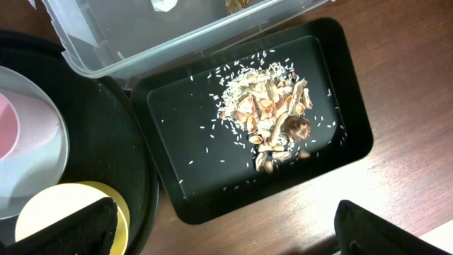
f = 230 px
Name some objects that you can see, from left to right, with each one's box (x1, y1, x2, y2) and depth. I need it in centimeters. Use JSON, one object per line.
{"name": "pink cup", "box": [0, 89, 59, 160], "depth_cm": 21.7}
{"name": "white plate", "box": [0, 67, 69, 220], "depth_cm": 28.9}
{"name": "black round tray", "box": [0, 32, 159, 254], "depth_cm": 29.8}
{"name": "yellow cup", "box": [15, 181, 130, 255], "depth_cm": 25.7}
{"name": "clear plastic container", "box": [42, 0, 328, 79], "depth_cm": 28.8}
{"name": "black rectangular tray", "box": [131, 18, 373, 224], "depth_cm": 31.7}
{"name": "brown dried slice", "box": [233, 111, 248, 123], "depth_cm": 31.0}
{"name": "brown dried slice", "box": [237, 96, 256, 115], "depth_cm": 30.9}
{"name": "brown dried slice", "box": [246, 116, 258, 134], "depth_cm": 31.2}
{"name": "brown dried slice", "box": [248, 135, 263, 144], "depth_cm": 31.6}
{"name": "brown dried slice", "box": [256, 152, 267, 171], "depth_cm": 32.0}
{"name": "brown dried slice", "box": [264, 160, 273, 174], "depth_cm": 32.2}
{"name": "brown dried slice", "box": [265, 80, 280, 103], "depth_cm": 31.1}
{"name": "brown dried slice", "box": [269, 113, 288, 145], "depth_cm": 31.4}
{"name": "brown dried slice", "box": [272, 151, 292, 162], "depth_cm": 32.1}
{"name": "dried mushroom", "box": [285, 116, 311, 142], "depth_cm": 29.6}
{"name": "brown dried slice", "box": [288, 79, 307, 115], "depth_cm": 31.6}
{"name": "brown dried slice", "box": [295, 102, 305, 115], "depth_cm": 31.7}
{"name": "brown dried slice", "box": [298, 150, 311, 159], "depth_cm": 32.5}
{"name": "brown dried slice", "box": [302, 88, 313, 109], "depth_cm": 31.9}

